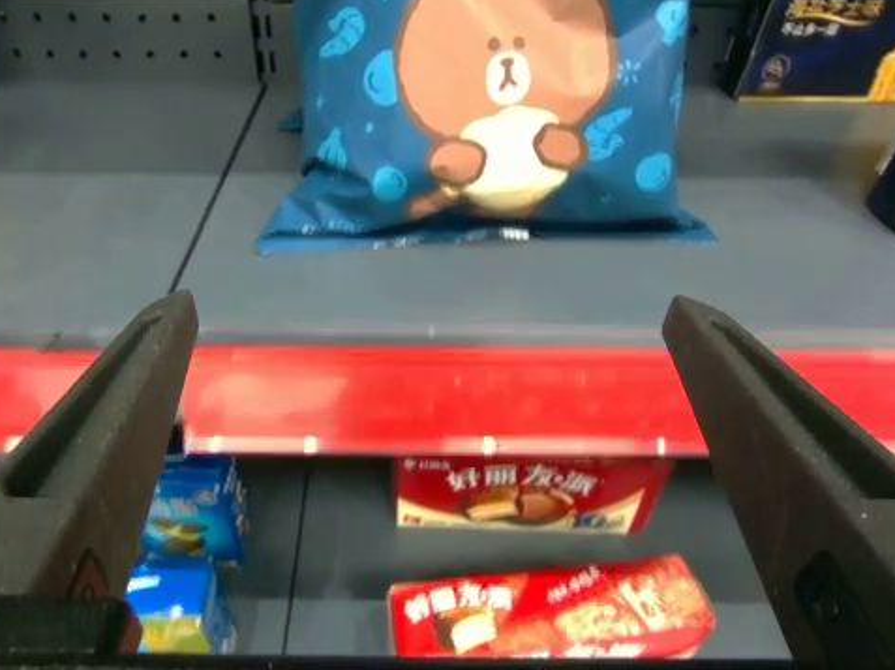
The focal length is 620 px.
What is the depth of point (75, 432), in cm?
8.5
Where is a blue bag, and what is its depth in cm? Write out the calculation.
Location: (492, 100)
Edges: (302, 123), (678, 112)
Apparent size = sqrt((678 - 302)^2 + (123 - 112)^2) = 376 px
Real size ≈ 17.2 cm
Distance from the camera = focal length * real size / apparent size = 620 * 17.2 / 376 = 28.4 cm
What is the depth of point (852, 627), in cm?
7.2
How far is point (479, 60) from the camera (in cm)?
26.1
